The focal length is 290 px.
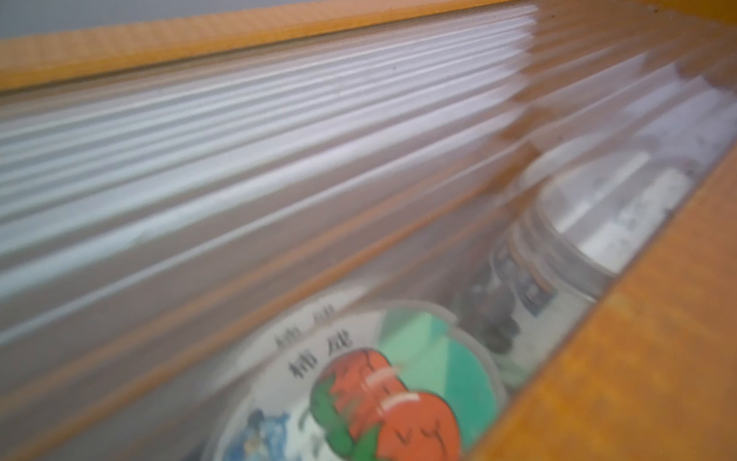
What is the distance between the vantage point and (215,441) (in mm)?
70

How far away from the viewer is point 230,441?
70mm

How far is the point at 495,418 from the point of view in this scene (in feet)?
0.24

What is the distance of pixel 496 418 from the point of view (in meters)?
0.07

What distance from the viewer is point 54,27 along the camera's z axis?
0.19 meters

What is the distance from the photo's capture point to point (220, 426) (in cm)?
7.2

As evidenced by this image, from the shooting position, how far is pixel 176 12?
8.59 inches
